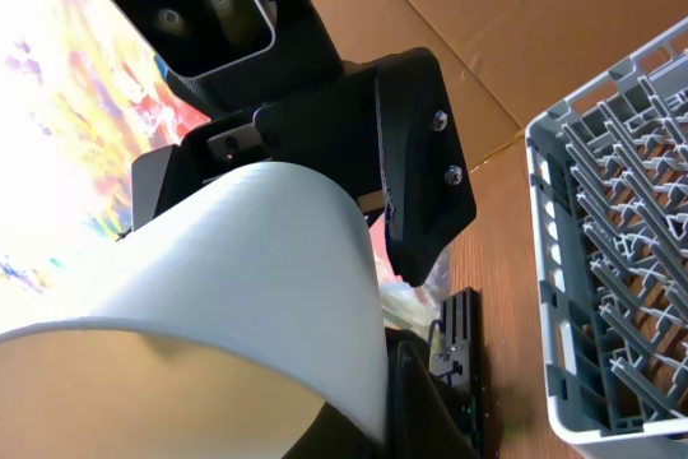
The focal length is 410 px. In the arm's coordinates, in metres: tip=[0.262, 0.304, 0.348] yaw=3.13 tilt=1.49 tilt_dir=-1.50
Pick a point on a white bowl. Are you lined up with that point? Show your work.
White bowl: pixel (218, 293)
Spot straight below the gripper: (377, 379)
Offset right in the picture ≈ 0.009 m, after correcting for the viewing angle (in raw pixels, the point is left of the landing spot)
Offset up in the picture ≈ -0.012 m, after correcting for the viewing angle (in raw pixels, the point is above the landing spot)
Picture right, in the arm's axes = (cos(yaw), sin(yaw)) = (cos(3.13), sin(3.13)) = (-1.000, 0.012)
Picture up, in the arm's axes = (-sin(yaw), cos(yaw)) = (-0.012, -1.000)
Move = offset right × picture right + offset up × picture up = 0.009 × (-1.000, 0.012) + (-0.012) × (-0.012, -1.000) = (-0.009, 0.012) m
Goal = tip + move = (0.262, 0.304) + (-0.009, 0.012) = (0.253, 0.316) m
Length of the move = √((-0.009)² + 0.012²) = 0.015 m
Lined up (within 0.02 m)? 0.015 < 0.02, so yes
